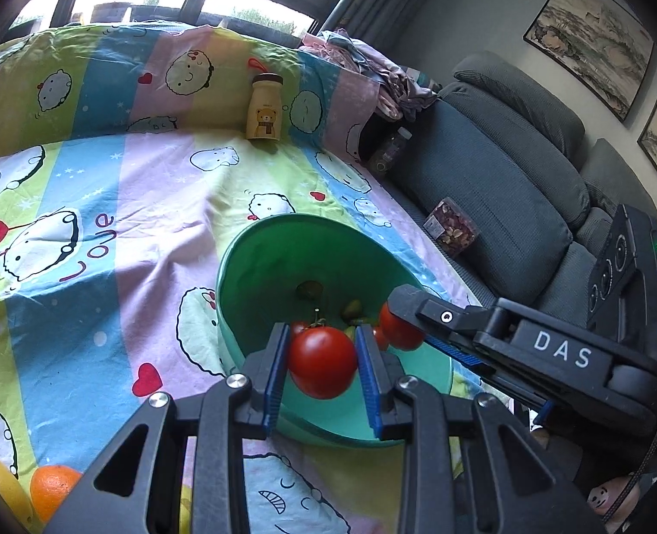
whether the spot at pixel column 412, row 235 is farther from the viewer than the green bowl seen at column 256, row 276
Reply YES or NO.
YES
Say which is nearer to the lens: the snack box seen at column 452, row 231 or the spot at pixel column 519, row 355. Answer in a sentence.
Of the snack box seen at column 452, row 231 and the spot at pixel column 519, row 355, the one in front from the camera's view is the spot at pixel column 519, row 355.
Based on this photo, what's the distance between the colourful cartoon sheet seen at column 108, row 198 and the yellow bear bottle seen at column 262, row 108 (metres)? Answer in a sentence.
The yellow bear bottle seen at column 262, row 108 lies at a distance from the colourful cartoon sheet seen at column 108, row 198 of about 0.317 metres.
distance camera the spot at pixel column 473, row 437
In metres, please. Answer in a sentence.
The spot at pixel column 473, row 437 lies at roughly 0.057 metres from the camera.
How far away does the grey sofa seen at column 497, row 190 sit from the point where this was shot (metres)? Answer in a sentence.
In this image, the depth of the grey sofa seen at column 497, row 190 is roughly 0.595 metres.
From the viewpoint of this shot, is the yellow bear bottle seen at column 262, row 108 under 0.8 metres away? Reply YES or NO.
YES
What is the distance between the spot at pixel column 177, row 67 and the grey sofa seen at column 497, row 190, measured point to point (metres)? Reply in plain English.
Straight-line distance, the spot at pixel column 177, row 67 to the grey sofa seen at column 497, row 190: 0.794 metres.
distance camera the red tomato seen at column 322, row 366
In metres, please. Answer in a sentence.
Relative to the camera, the red tomato seen at column 322, row 366 sits at a depth of 0.101 metres.
